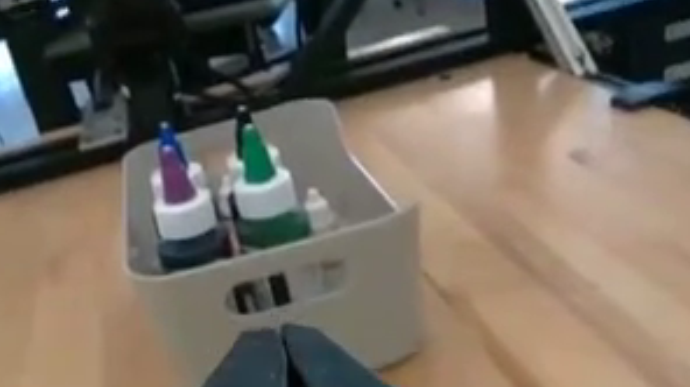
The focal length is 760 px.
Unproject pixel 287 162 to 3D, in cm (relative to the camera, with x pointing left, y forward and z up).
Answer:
(3.8, 49.5, 2.0)

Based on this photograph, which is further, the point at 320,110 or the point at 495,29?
the point at 495,29

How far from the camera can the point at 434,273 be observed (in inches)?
17.83

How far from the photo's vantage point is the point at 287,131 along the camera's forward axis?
0.489 m

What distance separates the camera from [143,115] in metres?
0.732

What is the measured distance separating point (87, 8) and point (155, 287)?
0.900 feet

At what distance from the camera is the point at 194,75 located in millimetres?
796

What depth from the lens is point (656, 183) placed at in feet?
1.678

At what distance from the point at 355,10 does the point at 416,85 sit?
0.097 metres

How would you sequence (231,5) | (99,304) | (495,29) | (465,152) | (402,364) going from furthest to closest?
(231,5)
(495,29)
(465,152)
(99,304)
(402,364)

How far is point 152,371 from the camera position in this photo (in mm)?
404

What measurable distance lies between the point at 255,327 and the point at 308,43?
0.483 m

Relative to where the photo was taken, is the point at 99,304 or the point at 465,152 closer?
the point at 99,304

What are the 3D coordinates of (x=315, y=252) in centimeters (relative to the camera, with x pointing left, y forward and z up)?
(1.4, 33.8, -2.6)

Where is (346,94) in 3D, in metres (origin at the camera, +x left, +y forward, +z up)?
(0.002, 0.799, 0.102)

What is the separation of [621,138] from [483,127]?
110mm

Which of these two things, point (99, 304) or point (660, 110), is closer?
point (99, 304)

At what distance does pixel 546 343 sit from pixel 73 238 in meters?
0.379

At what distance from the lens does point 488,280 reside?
439 mm

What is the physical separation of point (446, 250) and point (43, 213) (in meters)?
0.381

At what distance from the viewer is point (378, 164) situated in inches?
24.29

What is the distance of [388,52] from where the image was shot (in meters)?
0.850

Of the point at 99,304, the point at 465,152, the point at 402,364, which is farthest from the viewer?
the point at 465,152
